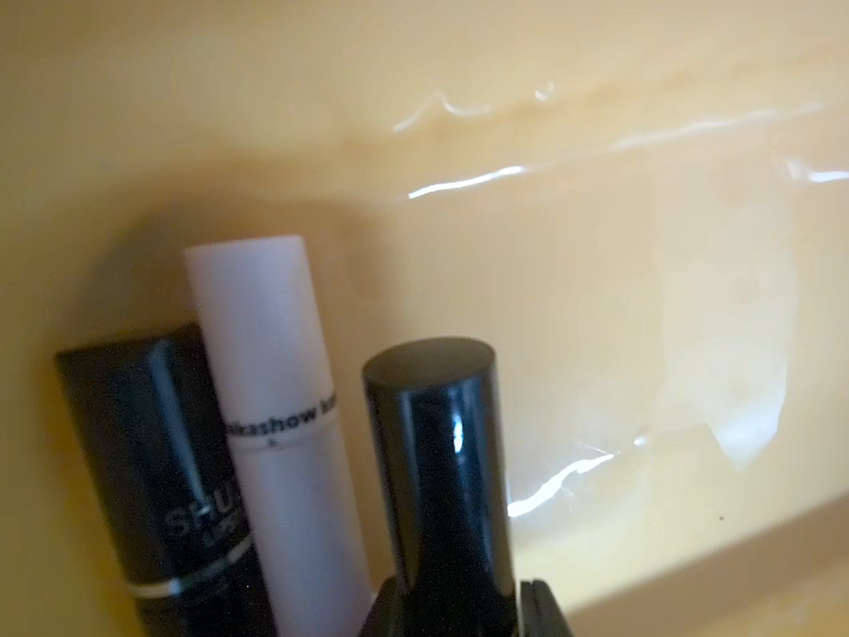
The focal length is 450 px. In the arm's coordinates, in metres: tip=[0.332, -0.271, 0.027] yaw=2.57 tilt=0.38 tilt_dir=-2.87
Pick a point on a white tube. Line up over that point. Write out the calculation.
White tube: at (267, 368)
Going straight down, the gripper lands at: (484, 601)
Gap right in the image ~ -0.037 m
Gap up in the image ~ 0.051 m
Image right, in the arm's axes = (cos(yaw), sin(yaw)) = (cos(2.57), sin(2.57)) = (-0.841, 0.541)
Image up, in the arm's axes = (-sin(yaw), cos(yaw)) = (-0.541, -0.841)
Move = gap right * image right + gap up * image up = -0.037 * (-0.841, 0.541) + 0.051 * (-0.541, -0.841) = (0.004, -0.063) m
Target = tip + move = (0.332, -0.271) + (0.004, -0.063) = (0.336, -0.334) m
Distance to move = sqrt(0.004**2 + (-0.063)**2) = 0.063 m
Lined up already (within 0.02 m)? 0.063 >= 0.02, so no
